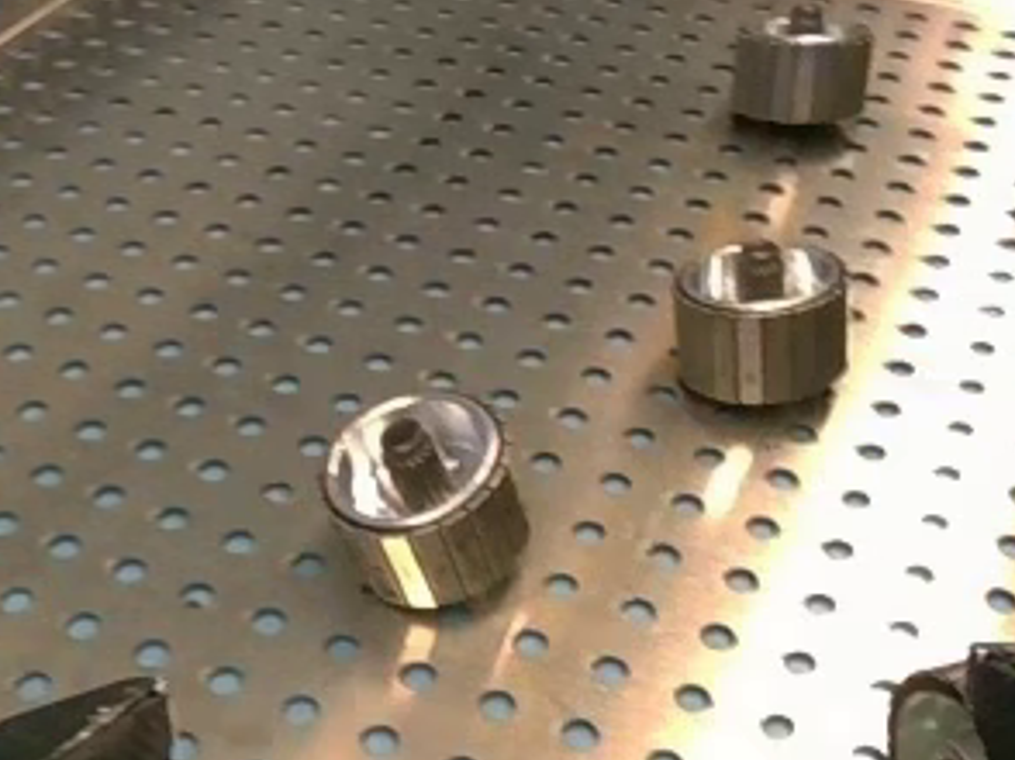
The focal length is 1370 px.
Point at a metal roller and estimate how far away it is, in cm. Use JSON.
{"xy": [419, 492], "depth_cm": 24.3}
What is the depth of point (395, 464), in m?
0.243
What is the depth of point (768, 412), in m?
0.292
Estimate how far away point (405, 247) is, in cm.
33.4
